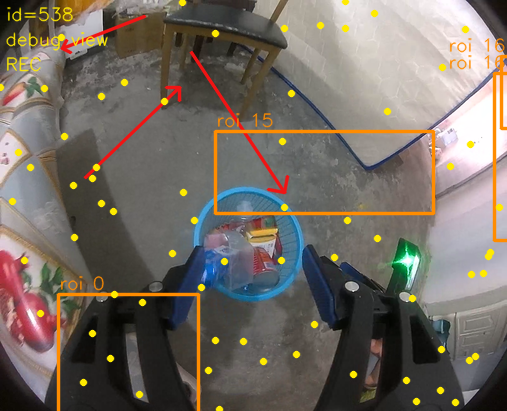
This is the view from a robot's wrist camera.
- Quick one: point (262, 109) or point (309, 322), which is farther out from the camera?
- point (262, 109)
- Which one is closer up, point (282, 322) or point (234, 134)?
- point (282, 322)
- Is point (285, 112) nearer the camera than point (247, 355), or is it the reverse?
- point (247, 355)
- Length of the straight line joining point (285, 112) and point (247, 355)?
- 108.3 cm
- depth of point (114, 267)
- 44.1 cm
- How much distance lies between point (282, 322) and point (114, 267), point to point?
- 56.2 cm
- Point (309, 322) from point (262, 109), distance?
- 95.6 cm
